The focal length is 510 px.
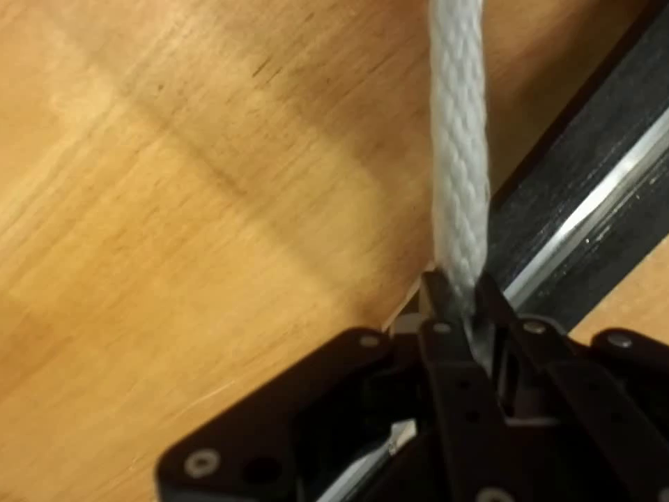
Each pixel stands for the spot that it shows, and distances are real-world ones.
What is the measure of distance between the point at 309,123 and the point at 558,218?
4.89 inches

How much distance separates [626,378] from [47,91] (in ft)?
0.869

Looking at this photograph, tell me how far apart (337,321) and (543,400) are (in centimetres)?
20.8

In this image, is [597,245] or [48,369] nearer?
[597,245]

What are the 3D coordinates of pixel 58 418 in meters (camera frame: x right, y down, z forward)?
(-0.182, 0.111, 0.351)

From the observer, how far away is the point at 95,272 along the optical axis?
0.972 feet

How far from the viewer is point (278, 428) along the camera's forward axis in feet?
0.301

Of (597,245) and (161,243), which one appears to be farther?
(161,243)

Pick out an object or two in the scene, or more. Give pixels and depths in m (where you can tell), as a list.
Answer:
- grooved bar (644,160): 0.200 m
- rope (460,153)

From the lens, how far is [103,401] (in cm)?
34.2

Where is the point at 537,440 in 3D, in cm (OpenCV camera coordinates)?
(3.6, 3.4, 8.9)

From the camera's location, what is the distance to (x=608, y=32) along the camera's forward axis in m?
0.226

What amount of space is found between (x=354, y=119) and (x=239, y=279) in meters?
0.112

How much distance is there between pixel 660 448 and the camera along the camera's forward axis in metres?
0.075

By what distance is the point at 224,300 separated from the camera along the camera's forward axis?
301 millimetres

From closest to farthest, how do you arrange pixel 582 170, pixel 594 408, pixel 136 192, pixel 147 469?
1. pixel 594 408
2. pixel 582 170
3. pixel 136 192
4. pixel 147 469

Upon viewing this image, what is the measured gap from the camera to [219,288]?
0.298 m

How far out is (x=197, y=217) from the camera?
0.912 feet
